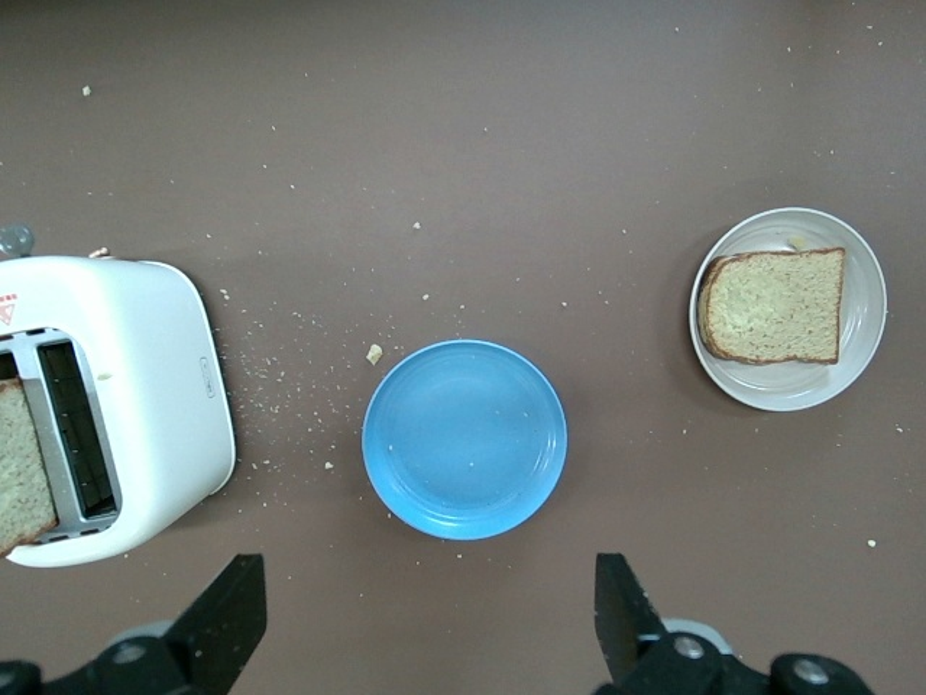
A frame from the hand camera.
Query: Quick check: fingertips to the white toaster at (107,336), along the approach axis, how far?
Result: 22.7 centimeters.
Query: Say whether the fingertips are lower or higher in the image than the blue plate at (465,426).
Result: Lower.
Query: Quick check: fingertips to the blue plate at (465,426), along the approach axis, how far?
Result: 39.2 centimeters.
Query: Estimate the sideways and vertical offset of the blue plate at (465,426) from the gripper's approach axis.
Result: 0.7 centimeters right; 4.4 centimeters down.
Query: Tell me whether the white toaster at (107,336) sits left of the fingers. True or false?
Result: True.
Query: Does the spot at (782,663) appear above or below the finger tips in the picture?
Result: Below.
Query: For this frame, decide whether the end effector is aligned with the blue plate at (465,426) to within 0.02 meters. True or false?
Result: False.
